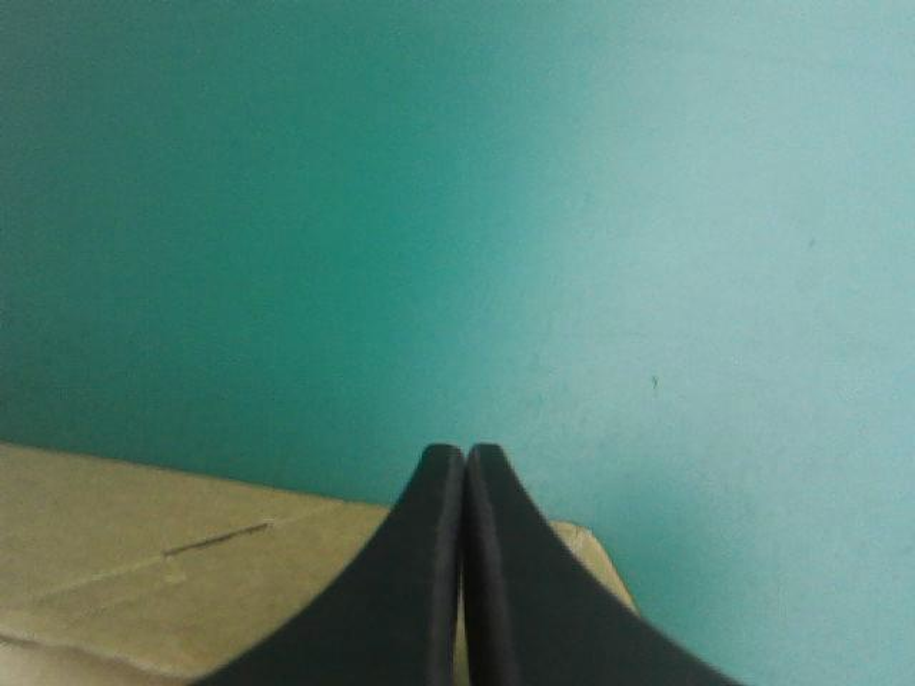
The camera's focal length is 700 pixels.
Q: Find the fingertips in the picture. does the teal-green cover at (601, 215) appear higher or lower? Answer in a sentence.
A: In the picture, the teal-green cover at (601, 215) appears higher than the fingertips.
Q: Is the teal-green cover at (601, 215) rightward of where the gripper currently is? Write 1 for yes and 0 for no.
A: 1
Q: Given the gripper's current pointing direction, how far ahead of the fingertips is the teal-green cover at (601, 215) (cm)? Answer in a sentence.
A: I'd say 20.6 centimeters.
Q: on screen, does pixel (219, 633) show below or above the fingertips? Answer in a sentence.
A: Pixel (219, 633) appears below the fingertips in the photo.
